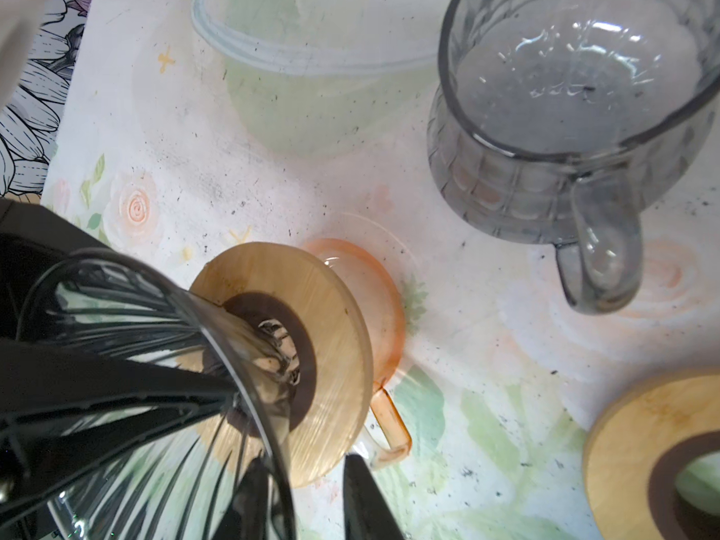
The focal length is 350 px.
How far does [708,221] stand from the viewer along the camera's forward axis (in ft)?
0.591

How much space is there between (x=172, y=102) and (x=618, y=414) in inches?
14.72

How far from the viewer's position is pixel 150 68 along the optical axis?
30.9 cm

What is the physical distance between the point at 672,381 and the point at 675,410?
10mm

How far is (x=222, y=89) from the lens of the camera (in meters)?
0.277

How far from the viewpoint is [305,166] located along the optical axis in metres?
0.250

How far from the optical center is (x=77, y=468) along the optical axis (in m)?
0.093

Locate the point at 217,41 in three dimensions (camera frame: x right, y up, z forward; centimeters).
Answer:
(-12.2, 18.1, 28.0)

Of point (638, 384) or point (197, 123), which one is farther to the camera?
point (197, 123)

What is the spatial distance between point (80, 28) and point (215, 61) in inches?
11.10

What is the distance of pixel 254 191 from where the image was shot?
266 mm

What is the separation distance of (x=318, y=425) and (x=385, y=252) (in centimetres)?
12.1

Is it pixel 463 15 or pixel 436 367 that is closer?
pixel 463 15

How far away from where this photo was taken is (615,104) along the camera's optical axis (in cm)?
19.0

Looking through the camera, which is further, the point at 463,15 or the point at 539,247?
the point at 539,247

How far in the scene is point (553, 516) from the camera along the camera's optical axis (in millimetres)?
198

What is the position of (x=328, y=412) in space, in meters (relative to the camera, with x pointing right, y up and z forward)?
(-0.013, -0.052, 0.133)

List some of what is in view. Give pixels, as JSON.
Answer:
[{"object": "glass wall", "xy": [208, 468]}]
